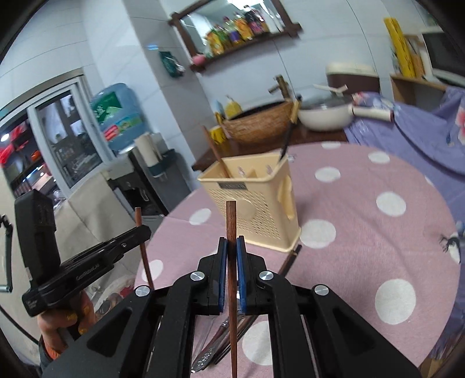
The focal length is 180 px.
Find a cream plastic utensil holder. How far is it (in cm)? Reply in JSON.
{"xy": [259, 185], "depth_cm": 22.7}
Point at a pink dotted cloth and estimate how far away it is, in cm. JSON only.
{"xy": [373, 221], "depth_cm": 25.1}
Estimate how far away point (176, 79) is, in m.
0.90
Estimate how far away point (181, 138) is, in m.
0.96
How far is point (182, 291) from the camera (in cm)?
6.5
